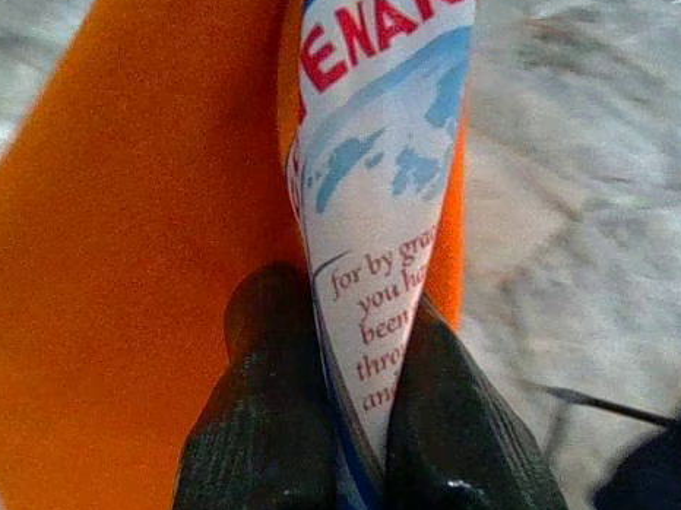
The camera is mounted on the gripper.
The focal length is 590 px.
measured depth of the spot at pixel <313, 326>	7.0 centimetres
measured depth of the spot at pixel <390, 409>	6.3 centimetres
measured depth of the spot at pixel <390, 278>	6.2 centimetres
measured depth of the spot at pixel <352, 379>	6.3 centimetres
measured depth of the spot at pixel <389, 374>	6.3 centimetres
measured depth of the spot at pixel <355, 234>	6.1 centimetres
